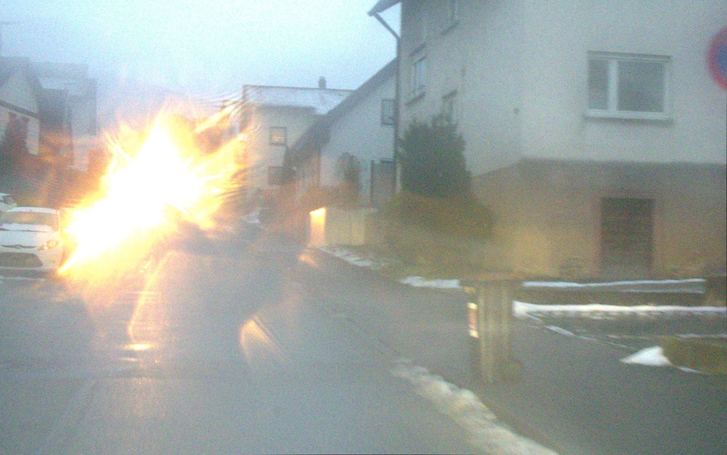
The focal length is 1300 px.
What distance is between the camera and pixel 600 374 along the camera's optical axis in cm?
1200

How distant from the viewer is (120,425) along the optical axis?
368 inches

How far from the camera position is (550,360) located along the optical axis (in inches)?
537

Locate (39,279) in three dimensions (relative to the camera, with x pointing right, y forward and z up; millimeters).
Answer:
(-6512, 26309, -1141)

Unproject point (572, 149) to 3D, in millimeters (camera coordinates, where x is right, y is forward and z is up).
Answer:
(4334, 26597, 1487)

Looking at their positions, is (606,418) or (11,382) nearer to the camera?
(606,418)

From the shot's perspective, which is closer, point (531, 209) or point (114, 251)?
point (531, 209)

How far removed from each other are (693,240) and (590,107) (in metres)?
3.50

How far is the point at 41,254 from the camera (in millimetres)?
26252

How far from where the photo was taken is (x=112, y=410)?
1026cm

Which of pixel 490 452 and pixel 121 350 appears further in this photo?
pixel 121 350

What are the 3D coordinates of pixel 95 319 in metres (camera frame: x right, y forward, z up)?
(-3.73, 18.23, -1.35)

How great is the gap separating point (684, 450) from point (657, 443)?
40cm

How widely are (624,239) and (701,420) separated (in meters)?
17.8

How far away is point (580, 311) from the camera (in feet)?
64.0

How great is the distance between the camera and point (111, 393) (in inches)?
440

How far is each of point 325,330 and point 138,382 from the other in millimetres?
5851

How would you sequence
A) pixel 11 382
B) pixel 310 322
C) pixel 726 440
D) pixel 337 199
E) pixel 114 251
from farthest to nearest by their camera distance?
pixel 337 199 → pixel 114 251 → pixel 310 322 → pixel 11 382 → pixel 726 440

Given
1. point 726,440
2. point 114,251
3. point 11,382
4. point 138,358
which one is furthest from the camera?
point 114,251

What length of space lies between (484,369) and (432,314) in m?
8.01

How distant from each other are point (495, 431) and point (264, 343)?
20.0ft

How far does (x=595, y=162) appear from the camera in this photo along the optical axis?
26.6 meters

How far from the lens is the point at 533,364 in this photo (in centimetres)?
1329
